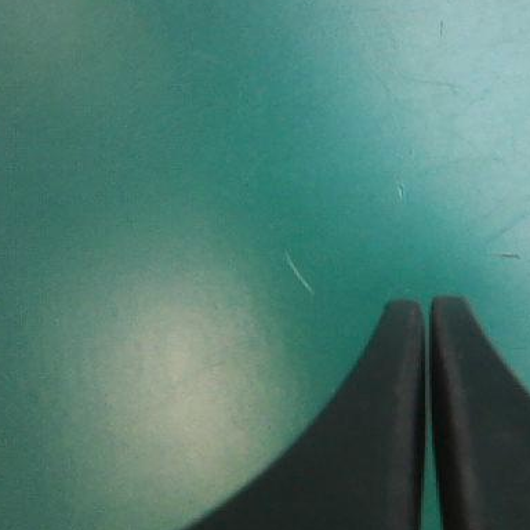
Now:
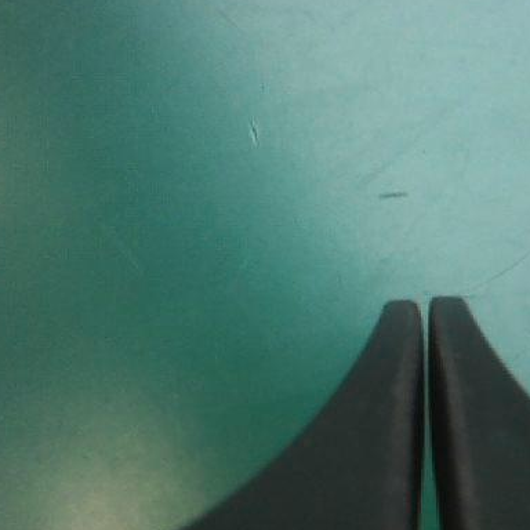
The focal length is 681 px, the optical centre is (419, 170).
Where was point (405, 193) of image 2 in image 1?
[517, 255]
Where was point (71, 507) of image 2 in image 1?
[252, 460]
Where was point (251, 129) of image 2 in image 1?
[398, 186]
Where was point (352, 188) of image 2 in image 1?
[475, 245]
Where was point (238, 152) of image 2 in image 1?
[386, 205]
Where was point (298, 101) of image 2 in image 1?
[438, 166]
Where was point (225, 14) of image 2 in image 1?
[383, 81]
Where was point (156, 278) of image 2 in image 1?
[319, 300]
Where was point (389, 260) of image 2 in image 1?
[499, 308]
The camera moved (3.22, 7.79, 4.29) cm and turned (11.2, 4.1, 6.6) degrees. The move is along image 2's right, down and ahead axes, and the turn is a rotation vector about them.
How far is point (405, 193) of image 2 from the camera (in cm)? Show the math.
In image 1: (517, 255)
Lens distortion: small
Corrected for the turn = (517, 255) rotated by (-11.2, -4.1, -6.6) degrees = (488, 384)
Shift in y = 384 - 193 = 191 px
Pixels from centre = 384 - 170 = 214 px
Depth = (focal length × move down - pixels from centre × move ahead) / shift = (681 × 7.79 - 214 × 4.29) / 191 = (5304.99 - 918.06) / 191 = 4386.93 / 191 = 23.0 cm
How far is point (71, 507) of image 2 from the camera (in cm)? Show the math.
In image 1: (252, 460)
Lens distortion: small
Corrected for the turn = (252, 460) rotated by (-11.2, -4.1, -6.6) degrees = (224, 666)
Shift in y = 666 - 507 = 159 px
Pixels from centre = 666 - 170 = 496 px
Depth = (focal length × move down - pixels from centre × move ahead) / shift = (681 × 7.79 - 496 × 4.29) / 159 = (5304.99 - 2127.84) / 159 = 3177.15 / 159 = 20.0 cm
